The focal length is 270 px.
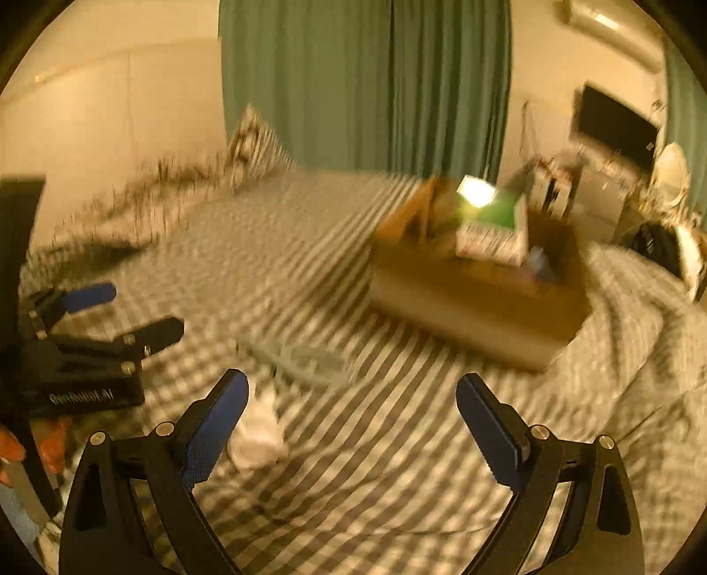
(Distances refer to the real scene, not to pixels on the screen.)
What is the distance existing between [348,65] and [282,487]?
1769 millimetres

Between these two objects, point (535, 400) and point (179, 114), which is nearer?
point (535, 400)

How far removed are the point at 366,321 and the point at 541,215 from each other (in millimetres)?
278

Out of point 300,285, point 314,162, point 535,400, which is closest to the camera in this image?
point 535,400

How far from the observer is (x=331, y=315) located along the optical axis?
1.042 ft

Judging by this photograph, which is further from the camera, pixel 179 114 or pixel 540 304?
pixel 179 114

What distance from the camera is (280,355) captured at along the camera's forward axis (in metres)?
0.274

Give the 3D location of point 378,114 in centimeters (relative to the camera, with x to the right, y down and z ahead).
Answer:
(18.6, -136.4, 170.7)

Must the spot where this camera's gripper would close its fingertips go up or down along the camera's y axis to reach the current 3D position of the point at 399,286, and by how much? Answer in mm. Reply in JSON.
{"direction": "up", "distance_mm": 47}

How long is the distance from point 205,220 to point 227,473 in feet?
1.352

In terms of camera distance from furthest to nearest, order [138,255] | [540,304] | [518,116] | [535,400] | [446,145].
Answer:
[446,145], [518,116], [138,255], [535,400], [540,304]

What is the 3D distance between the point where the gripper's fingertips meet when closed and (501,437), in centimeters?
7.6

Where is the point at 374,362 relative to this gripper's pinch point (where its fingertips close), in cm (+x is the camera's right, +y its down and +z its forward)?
(1.9, 2.9, 14.0)

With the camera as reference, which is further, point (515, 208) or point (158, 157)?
point (158, 157)

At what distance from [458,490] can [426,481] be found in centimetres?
2.8

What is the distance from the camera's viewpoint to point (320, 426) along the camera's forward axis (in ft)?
0.712

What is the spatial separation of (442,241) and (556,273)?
0.644ft

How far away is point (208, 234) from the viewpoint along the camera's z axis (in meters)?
0.411

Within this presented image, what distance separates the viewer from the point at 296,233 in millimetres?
452

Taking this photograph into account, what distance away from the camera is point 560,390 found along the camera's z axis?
0.221 metres

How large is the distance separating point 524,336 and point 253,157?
0.638 m

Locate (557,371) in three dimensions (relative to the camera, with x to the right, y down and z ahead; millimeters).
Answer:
(230, 84, 237)

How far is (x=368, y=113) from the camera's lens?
1553 mm

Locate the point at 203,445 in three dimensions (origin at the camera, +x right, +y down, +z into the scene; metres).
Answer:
(-0.046, 0.046, 0.066)

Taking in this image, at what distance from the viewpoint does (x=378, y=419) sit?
0.221 meters

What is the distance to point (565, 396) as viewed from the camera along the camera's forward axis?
0.708 ft

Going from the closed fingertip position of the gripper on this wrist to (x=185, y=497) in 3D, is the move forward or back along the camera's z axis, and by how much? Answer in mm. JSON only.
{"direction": "back", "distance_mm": 88}
